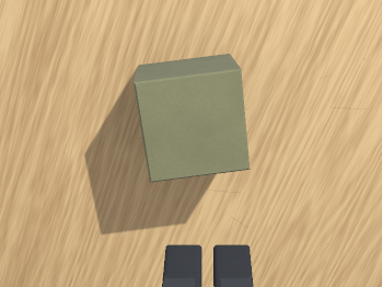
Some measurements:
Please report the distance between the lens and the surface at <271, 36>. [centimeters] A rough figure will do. 27 cm
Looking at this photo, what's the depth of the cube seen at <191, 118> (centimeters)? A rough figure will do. 23 cm
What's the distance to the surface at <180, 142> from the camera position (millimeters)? 236 mm
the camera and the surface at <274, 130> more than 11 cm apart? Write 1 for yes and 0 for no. 1
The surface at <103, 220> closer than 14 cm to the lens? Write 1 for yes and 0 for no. 0
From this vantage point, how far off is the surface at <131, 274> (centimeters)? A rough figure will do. 30 cm
